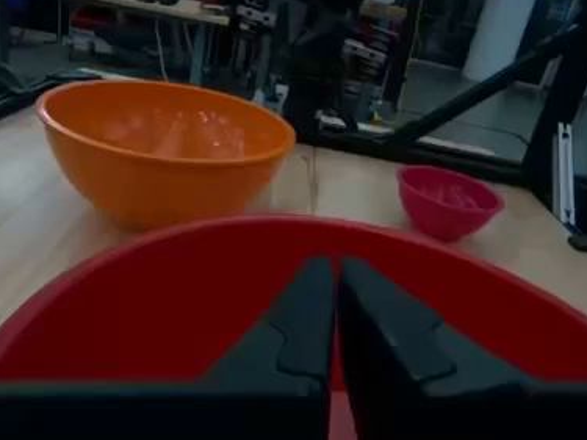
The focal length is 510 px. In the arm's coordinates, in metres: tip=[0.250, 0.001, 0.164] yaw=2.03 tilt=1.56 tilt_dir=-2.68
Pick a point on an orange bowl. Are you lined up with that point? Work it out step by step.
Orange bowl: pixel (163, 171)
Spot straight below the gripper: below the picture
Error right in the picture ≈ -0.095 m
Error up in the picture ≈ 0.254 m
Picture right, in the arm's axes = (cos(yaw), sin(yaw)) = (cos(2.03), sin(2.03)) = (-0.443, 0.896)
Picture up, in the arm's axes = (-sin(yaw), cos(yaw)) = (-0.896, -0.443)
Move = error right × picture right + error up × picture up = -0.095 × (-0.443, 0.896) + 0.254 × (-0.896, -0.443) = (-0.185, -0.198) m
Goal = tip + move = (0.250, 0.001) + (-0.185, -0.198) = (0.065, -0.197) m
Distance to move = √((-0.185)² + (-0.198)²) = 0.271 m
Lined up (within 0.02 m)? 0.271 ≥ 0.02, so no
